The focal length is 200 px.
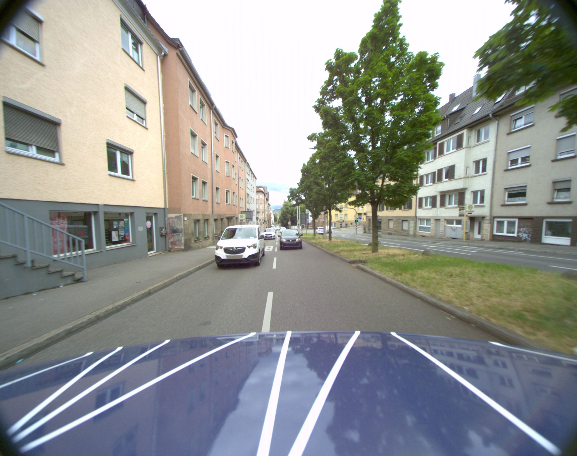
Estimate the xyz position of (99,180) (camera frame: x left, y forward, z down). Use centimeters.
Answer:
(719, 767, -188)

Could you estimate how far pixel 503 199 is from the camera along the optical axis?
1735 cm

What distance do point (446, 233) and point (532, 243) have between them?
26.2ft

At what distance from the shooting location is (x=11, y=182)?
5.26 metres

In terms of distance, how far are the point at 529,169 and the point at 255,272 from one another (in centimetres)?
2201

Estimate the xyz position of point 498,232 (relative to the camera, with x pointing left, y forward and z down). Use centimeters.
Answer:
(-1870, 1813, 17)

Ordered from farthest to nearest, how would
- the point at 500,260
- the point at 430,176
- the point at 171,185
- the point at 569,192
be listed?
1. the point at 430,176
2. the point at 569,192
3. the point at 171,185
4. the point at 500,260

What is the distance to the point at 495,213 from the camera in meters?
18.0

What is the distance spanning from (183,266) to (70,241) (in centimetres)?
374

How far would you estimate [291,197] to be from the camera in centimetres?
2567

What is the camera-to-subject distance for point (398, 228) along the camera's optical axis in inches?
1288

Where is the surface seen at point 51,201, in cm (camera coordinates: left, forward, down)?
(721, 613, -86)

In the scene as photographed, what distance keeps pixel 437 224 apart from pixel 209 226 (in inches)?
1028

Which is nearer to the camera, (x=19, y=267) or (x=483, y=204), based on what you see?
(x=19, y=267)

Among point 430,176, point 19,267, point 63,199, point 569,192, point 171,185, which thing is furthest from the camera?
point 430,176

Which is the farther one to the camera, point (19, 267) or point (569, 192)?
point (569, 192)

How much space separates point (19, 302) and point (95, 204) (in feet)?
13.6

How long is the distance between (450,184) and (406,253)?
17703 mm

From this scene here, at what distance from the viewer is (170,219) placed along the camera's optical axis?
38.9 ft

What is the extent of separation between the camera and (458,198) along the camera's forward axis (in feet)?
73.1

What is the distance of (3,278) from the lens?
13.8 ft

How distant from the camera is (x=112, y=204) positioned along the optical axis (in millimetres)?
8269

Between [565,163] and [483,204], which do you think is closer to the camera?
[565,163]
